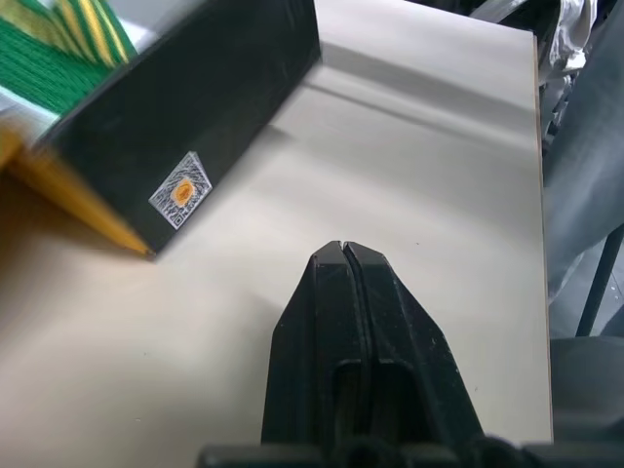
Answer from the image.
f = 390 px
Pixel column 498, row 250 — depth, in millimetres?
about 192 mm
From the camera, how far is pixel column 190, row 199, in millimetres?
about 161 mm
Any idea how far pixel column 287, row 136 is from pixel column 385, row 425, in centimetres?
about 19.5 cm
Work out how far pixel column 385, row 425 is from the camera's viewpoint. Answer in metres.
about 0.064 m
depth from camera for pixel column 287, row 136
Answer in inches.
about 9.2 in
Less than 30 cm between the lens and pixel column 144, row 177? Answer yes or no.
yes
